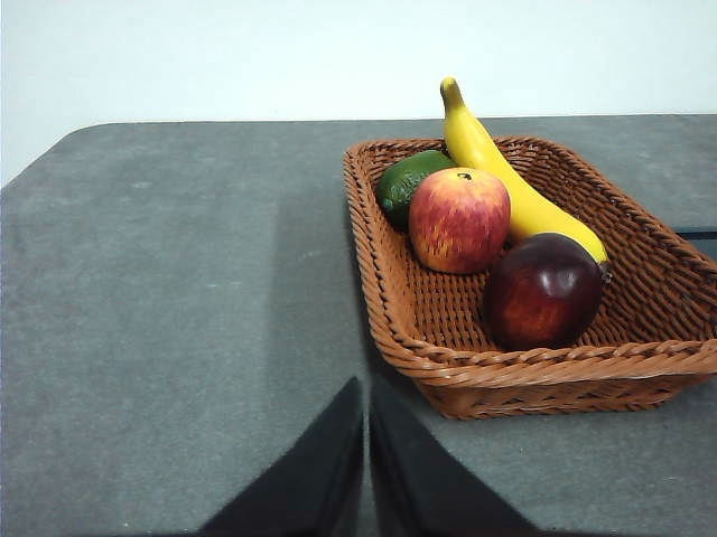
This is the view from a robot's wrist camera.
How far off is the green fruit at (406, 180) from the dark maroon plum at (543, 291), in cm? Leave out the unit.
16.2
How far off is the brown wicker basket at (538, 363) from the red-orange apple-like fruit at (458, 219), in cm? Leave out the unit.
13.3
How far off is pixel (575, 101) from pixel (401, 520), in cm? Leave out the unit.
78.1
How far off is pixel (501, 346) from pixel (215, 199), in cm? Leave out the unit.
31.2
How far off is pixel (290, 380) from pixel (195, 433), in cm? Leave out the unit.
5.7
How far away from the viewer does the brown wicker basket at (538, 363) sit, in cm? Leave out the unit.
21.8
